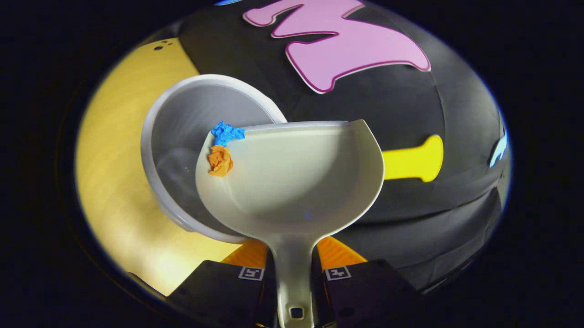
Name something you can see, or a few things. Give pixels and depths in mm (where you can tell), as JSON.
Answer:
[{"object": "orange paper wad", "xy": [220, 160], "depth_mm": 164}, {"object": "pale dustpan", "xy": [296, 177], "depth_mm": 166}, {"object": "blue paper wad", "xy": [226, 133], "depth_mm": 171}, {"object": "white garbage bin", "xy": [182, 118]}]

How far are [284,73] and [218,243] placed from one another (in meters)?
0.40

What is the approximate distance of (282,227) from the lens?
14.0 cm

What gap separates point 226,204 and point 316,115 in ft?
0.69

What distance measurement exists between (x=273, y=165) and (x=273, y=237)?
9.2 cm

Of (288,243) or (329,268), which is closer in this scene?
(329,268)

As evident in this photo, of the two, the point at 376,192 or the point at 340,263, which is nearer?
the point at 340,263

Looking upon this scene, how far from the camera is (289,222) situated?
146 millimetres

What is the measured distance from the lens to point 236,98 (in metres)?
0.16

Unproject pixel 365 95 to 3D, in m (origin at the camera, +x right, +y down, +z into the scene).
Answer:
(0.111, -0.126, 0.178)

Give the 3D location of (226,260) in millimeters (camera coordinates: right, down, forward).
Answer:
(-48, 78, 78)

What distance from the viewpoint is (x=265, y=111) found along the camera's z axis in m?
0.19

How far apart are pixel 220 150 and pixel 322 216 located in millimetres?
150

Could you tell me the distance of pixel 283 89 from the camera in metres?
0.22

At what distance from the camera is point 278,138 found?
0.597 ft

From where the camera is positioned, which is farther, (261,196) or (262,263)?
(261,196)

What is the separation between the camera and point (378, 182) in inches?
5.08

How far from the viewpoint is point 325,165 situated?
0.553 ft
